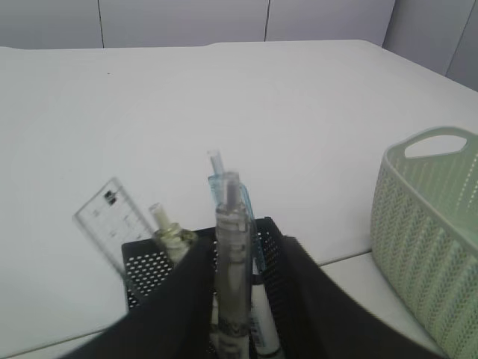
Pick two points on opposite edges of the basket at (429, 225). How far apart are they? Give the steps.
Actual size ~ 14.6 cm
Opposite edges: (424, 132), (424, 327)
Apparent size = 327 - 132 = 195 px
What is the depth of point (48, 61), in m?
0.602
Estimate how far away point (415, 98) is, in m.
0.622
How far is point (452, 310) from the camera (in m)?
0.221
